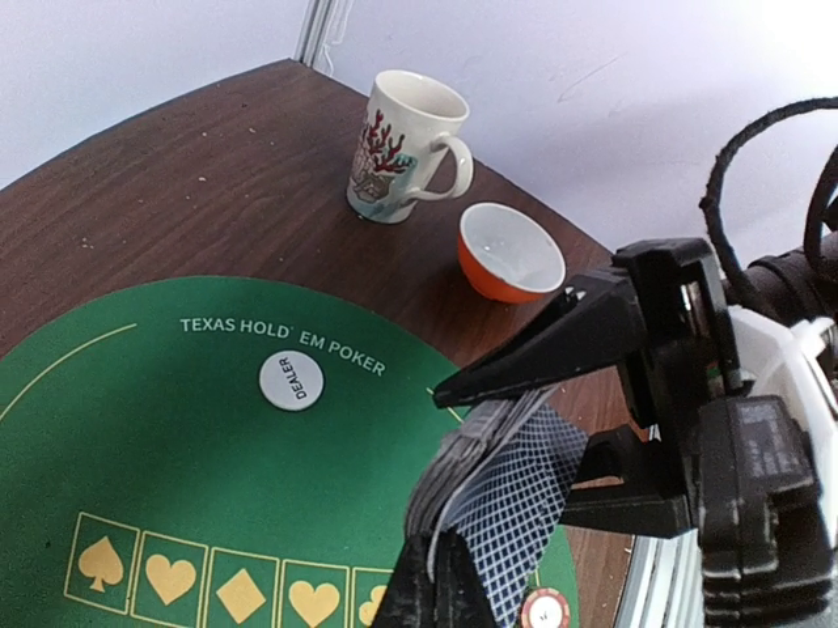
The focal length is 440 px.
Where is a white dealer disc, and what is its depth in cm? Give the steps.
Position in the image: (291, 380)
Endpoints: (258, 381), (324, 381)
Span in the image = 324 − 258 = 66 px
Real span ≈ 4.8 cm
Distance = focal length × real span / span in the image = 440 × 4.8 / 66 = 32.0 cm
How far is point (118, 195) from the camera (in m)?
0.339
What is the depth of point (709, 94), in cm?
44.8
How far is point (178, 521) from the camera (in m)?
0.224
